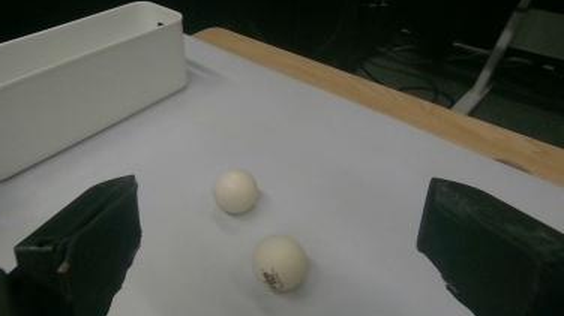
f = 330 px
What's the plain ball located at 236,190's width? -> 3.7 cm
